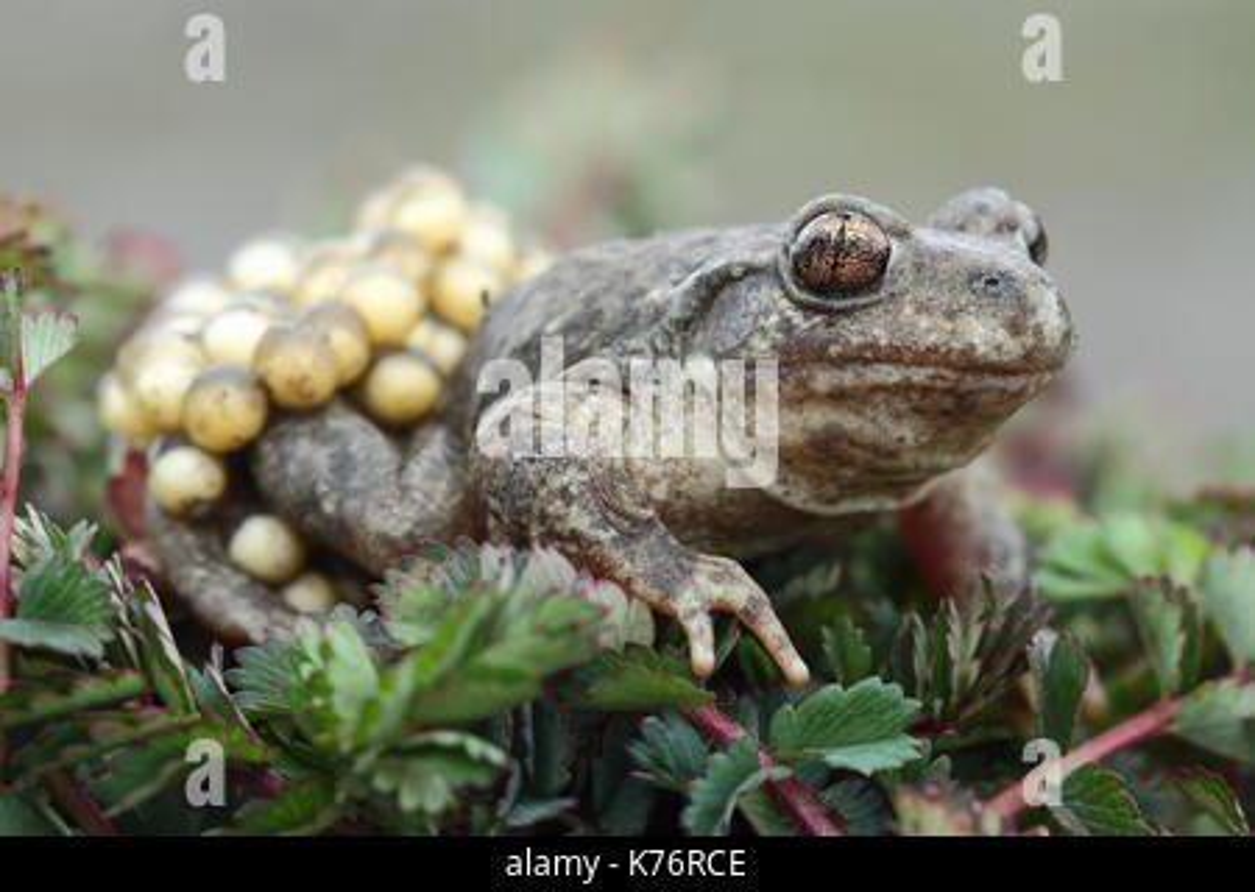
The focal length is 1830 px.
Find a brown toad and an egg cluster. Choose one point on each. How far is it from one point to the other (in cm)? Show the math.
Brown toad: pixel (676, 525), depth ≈ 8.1 cm
Egg cluster: pixel (310, 352), depth ≈ 8.3 cm
Gap across the image ≈ 1.8 cm
Depth gap = 8.3 − 8.1 = 0.2 cm
Distance = √(gap across the image² + depth gap²) = √(1.8² + 0.2²) = 1.8 cm
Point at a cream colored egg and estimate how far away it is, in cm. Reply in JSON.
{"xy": [383, 302], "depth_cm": 8.7}
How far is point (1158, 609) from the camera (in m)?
0.075
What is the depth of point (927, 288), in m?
0.074
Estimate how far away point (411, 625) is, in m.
0.063
